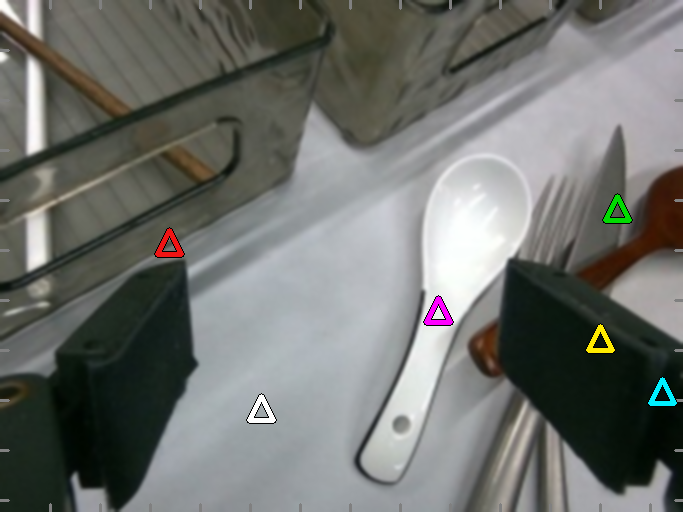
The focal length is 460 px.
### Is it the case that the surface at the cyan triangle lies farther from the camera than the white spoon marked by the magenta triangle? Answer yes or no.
no

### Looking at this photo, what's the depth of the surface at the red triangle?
around 0.170 meters

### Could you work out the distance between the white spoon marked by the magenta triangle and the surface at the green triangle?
around 0.103 meters

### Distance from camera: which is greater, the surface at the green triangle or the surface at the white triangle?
the surface at the green triangle

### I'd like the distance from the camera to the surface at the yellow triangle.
around 0.075 meters

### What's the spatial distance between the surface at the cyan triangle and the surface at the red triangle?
around 0.151 meters

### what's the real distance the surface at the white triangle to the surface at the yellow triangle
around 0.117 meters

